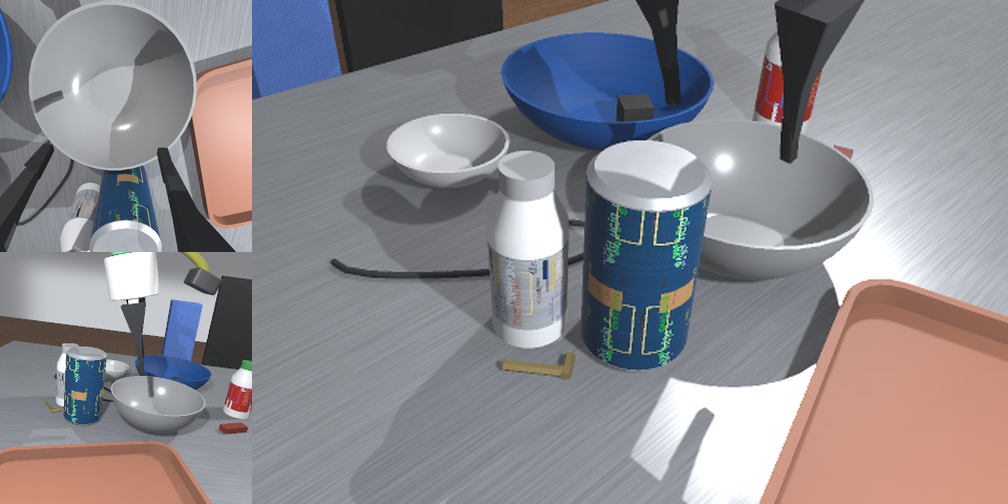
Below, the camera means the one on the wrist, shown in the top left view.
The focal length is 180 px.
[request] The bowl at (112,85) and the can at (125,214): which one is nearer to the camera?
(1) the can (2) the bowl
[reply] (1)
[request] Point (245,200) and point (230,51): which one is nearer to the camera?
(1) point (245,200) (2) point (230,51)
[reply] (2)
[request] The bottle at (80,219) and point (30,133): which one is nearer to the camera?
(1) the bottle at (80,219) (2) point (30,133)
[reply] (1)
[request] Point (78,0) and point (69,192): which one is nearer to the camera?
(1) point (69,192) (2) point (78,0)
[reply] (2)
